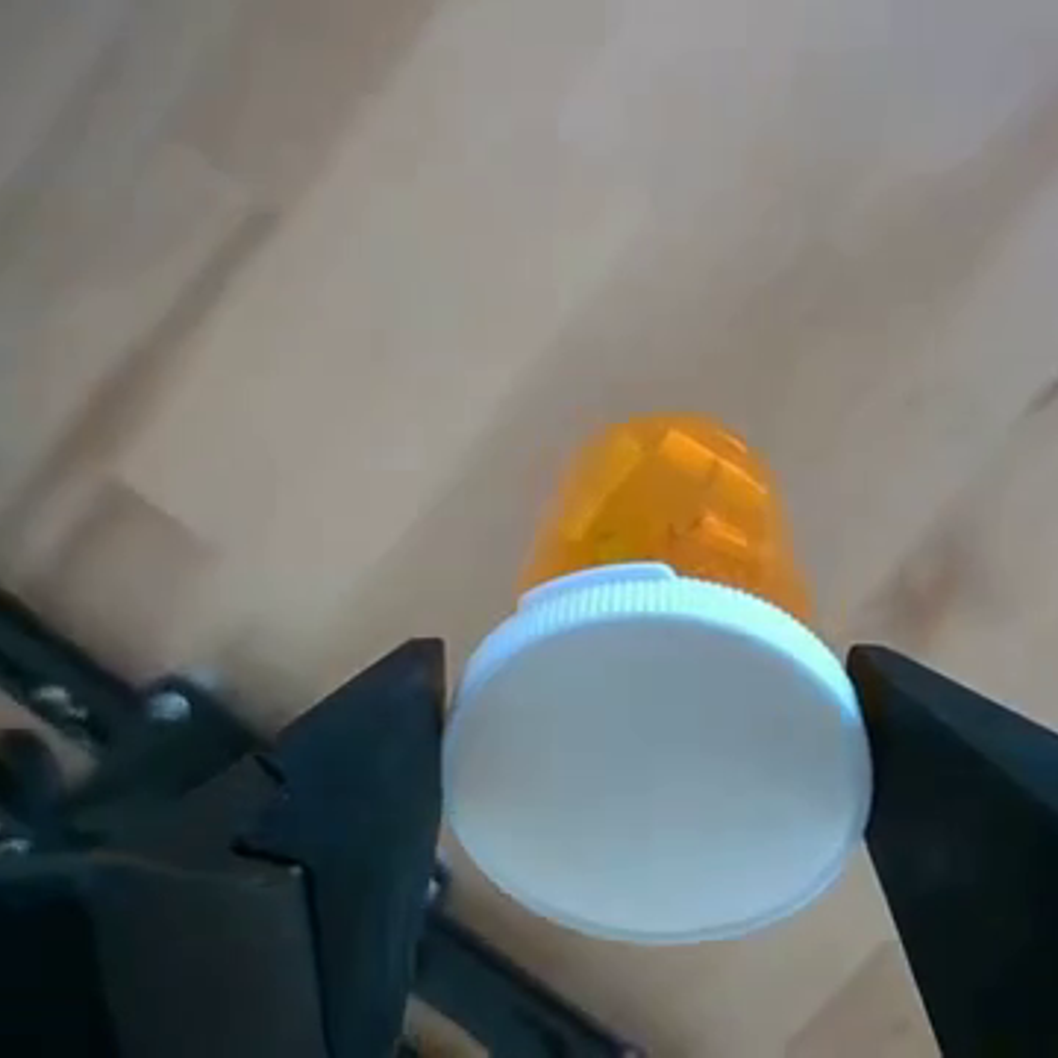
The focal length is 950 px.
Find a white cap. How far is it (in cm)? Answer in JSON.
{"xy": [659, 753], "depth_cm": 9.4}
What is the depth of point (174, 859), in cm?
6.0
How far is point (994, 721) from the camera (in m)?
0.09
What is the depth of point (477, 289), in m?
0.32
